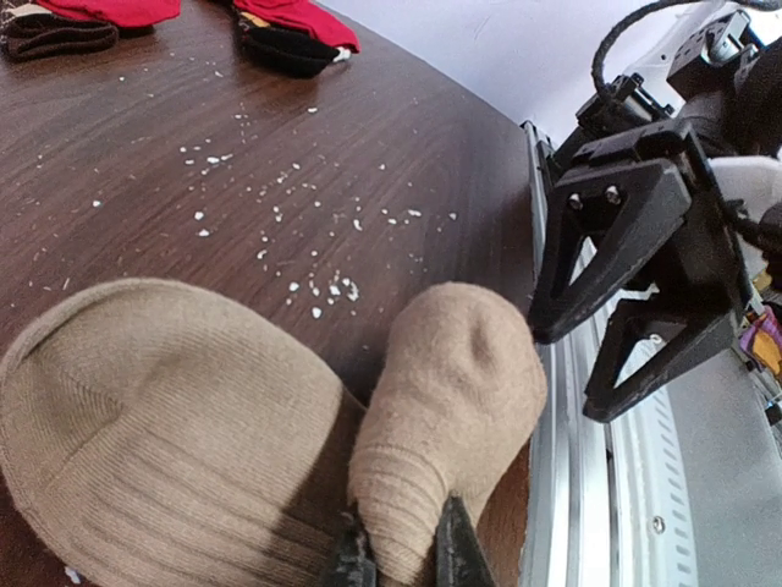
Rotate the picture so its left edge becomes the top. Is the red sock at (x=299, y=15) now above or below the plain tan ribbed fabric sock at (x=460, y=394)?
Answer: above
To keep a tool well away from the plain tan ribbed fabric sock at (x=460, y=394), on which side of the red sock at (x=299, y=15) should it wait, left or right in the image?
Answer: left
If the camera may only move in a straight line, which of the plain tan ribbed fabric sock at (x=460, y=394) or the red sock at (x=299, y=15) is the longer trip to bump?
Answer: the red sock
